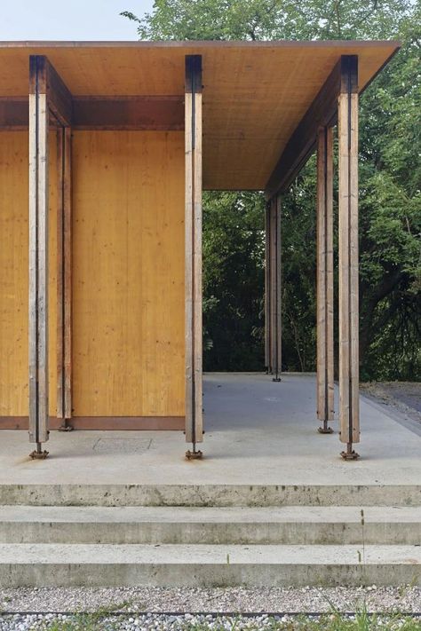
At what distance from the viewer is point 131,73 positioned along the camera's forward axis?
457 centimetres

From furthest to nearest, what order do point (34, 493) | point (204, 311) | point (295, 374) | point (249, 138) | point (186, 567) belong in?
1. point (204, 311)
2. point (295, 374)
3. point (249, 138)
4. point (34, 493)
5. point (186, 567)

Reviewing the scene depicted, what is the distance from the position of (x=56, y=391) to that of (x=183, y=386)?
114 cm

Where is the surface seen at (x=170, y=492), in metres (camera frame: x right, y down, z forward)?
(-0.24, 1.10, 3.65)

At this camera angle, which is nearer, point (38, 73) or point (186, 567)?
point (186, 567)

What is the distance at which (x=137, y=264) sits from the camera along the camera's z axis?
17.5 ft

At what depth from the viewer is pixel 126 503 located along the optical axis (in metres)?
3.64

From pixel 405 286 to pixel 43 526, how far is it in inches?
430

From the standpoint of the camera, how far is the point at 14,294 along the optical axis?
5344mm

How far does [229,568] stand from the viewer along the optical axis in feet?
10.0

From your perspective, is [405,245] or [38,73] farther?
[405,245]

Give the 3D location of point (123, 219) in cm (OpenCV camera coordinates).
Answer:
(-79, -87, 532)

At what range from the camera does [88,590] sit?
2.99 meters

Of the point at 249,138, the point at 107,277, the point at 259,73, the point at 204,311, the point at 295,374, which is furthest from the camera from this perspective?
the point at 204,311

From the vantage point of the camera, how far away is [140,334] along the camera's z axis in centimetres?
534

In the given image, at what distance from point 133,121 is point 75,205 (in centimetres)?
91

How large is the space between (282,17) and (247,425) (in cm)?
963

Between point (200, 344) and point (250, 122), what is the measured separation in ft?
8.95

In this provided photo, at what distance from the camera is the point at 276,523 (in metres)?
3.34

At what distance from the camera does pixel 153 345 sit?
5328mm

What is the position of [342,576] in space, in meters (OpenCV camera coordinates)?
(0.68, 1.35, 3.06)

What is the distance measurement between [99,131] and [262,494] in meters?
3.49

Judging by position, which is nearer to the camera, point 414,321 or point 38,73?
point 38,73
